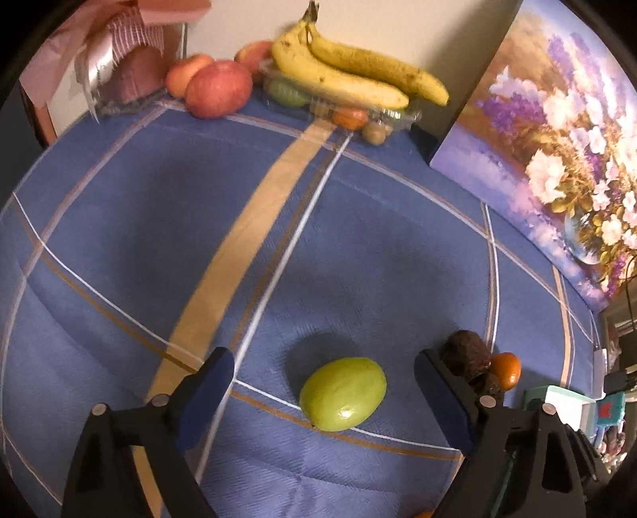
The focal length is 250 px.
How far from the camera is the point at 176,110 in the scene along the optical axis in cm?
20.0

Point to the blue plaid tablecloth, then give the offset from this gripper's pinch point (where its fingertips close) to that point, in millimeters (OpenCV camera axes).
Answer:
(159, 239), offset (-115, -63, 14)

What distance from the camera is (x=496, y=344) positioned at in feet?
0.59

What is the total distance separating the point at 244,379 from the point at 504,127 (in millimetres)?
347

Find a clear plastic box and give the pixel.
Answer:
(398, 116)

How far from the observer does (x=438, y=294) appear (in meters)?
0.18

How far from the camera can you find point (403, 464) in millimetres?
127

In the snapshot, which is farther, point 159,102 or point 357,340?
point 159,102

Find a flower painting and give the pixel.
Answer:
(557,159)

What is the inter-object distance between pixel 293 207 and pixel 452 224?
160mm

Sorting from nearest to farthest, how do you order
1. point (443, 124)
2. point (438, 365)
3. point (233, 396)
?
point (438, 365)
point (233, 396)
point (443, 124)

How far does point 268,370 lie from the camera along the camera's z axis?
0.440 feet

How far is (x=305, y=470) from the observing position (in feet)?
0.38

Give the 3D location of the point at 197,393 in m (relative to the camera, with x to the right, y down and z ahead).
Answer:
(-0.045, 0.041, 0.073)

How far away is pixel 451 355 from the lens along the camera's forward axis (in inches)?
5.85

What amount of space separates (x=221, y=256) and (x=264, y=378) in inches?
3.26

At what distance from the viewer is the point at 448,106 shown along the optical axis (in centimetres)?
24.8

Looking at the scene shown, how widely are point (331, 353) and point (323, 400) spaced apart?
4.1 centimetres

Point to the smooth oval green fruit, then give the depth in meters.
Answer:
(343, 393), 0.110 meters

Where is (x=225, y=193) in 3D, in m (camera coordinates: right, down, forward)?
(-0.075, -0.067, 0.170)

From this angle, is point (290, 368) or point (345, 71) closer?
point (290, 368)
